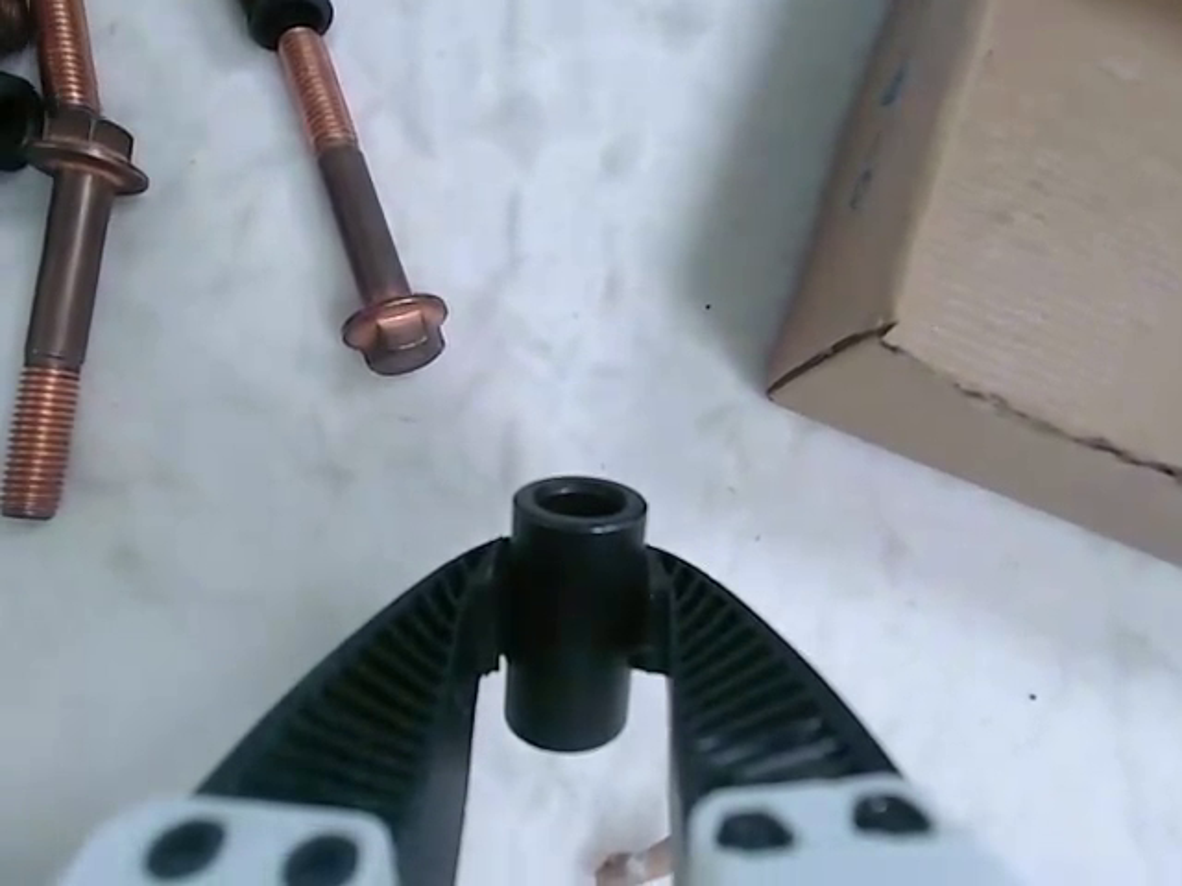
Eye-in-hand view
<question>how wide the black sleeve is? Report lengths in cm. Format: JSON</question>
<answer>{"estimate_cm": 2.3}</answer>
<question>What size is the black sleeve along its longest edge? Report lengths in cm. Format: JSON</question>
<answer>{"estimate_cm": 4.2}</answer>
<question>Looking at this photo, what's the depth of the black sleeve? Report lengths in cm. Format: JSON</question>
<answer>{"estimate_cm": 11.9}</answer>
